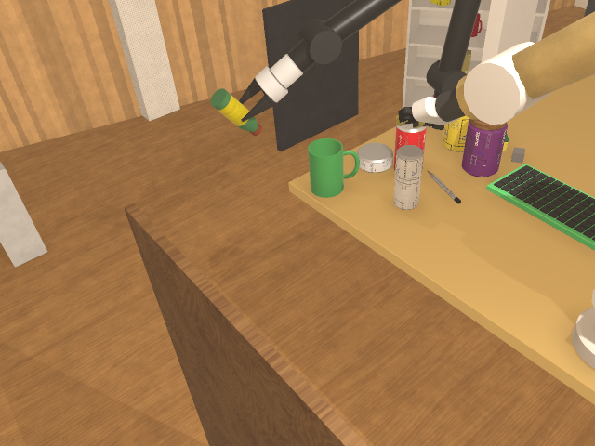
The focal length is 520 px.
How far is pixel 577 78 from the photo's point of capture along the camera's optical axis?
66.6 centimetres

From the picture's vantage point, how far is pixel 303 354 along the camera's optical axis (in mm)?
1865

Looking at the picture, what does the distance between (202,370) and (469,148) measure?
0.752 meters

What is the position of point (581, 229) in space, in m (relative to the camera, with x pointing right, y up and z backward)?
(0.547, -0.012, -1.008)

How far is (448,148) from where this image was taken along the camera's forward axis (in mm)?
1274

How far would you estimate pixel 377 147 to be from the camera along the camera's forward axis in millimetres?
1247

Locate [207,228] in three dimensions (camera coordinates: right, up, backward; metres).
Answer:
(-0.418, -0.024, -2.443)

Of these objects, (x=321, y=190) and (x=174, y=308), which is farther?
(x=321, y=190)

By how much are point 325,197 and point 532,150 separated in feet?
1.708

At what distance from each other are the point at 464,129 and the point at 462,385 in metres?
0.920

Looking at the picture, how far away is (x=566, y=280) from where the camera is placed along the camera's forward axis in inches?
36.77

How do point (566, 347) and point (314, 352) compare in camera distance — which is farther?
point (314, 352)

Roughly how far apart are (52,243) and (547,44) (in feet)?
7.575

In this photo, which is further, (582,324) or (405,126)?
(405,126)

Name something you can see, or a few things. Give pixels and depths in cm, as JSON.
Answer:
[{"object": "mug", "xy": [328, 167], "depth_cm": 111.6}, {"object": "can", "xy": [407, 177], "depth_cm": 105.6}, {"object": "bottle", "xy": [234, 111], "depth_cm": 116.2}]

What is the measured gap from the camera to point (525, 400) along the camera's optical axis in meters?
1.673

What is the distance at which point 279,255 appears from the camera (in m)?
2.269

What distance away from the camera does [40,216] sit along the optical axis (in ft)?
8.526
